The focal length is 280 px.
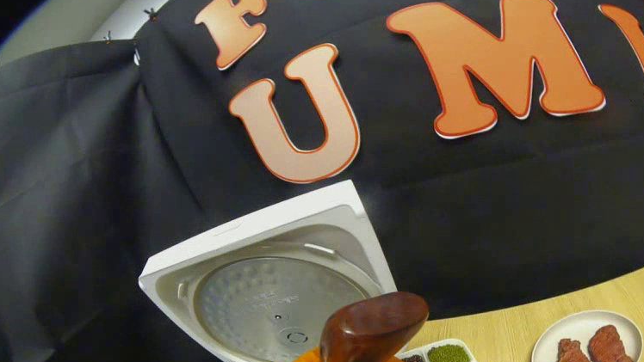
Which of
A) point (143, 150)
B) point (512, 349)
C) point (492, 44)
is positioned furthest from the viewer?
point (143, 150)

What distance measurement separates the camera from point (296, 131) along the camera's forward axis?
0.596 m

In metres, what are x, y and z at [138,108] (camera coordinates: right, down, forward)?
(-0.569, -0.279, 0.689)

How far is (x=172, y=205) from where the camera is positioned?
70.5 centimetres

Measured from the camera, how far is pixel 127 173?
2.019 ft

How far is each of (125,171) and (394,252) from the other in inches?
29.06

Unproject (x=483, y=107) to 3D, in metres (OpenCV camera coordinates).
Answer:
(0.279, -0.162, 0.414)

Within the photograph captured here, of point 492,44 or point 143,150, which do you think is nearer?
point 492,44

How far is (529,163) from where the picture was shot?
39.9 cm

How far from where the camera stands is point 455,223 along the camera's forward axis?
1.626 ft

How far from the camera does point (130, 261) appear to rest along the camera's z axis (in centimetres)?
68.0

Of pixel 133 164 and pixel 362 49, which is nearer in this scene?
pixel 362 49

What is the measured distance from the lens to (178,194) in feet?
2.405

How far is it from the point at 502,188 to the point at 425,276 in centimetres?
28.2

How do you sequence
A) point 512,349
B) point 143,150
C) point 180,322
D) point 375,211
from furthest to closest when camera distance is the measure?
point 143,150
point 375,211
point 512,349
point 180,322

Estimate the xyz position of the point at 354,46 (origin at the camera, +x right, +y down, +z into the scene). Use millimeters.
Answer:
(56, -306, 481)

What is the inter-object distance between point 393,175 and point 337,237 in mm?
368

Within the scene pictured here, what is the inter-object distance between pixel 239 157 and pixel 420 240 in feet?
1.607

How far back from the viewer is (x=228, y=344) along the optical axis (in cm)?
22.9

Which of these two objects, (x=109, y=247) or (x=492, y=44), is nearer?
(x=492, y=44)

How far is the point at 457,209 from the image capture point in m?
0.487

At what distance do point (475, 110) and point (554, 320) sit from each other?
470mm

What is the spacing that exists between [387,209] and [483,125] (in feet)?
0.893
